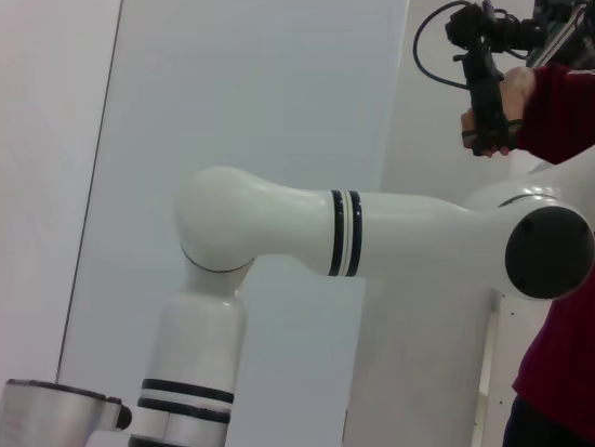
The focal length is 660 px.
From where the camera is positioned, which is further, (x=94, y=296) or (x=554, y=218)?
(x=94, y=296)

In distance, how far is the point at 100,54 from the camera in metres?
0.901

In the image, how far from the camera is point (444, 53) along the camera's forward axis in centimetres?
211.4

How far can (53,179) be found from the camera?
32.32 inches

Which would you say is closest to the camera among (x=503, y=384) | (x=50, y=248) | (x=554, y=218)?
(x=554, y=218)

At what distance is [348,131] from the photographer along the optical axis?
0.917 meters

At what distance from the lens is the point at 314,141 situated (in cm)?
91.4

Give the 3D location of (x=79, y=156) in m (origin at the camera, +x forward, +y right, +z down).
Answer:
(0.873, -0.290, -0.089)

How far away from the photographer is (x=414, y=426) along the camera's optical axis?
1.957 meters

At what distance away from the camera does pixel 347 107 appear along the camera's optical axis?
920 mm

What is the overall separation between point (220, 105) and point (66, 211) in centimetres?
25.2

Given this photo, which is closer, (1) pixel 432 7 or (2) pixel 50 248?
(2) pixel 50 248

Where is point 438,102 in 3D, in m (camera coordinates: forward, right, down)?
(2.097, 0.443, -0.381)

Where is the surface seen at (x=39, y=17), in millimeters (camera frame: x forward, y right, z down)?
(763, -299, -239)

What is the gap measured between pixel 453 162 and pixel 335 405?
4.369 feet

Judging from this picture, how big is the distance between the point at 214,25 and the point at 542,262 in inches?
23.06

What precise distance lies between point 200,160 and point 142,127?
0.095 meters

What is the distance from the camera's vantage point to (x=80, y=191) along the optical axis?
884 mm

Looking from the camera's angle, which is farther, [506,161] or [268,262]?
[506,161]

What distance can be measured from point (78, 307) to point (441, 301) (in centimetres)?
134.3

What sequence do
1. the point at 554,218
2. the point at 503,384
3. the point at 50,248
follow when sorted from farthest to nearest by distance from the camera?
the point at 503,384, the point at 50,248, the point at 554,218

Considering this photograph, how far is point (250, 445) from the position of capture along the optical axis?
0.875 metres

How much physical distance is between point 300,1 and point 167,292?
1.467ft
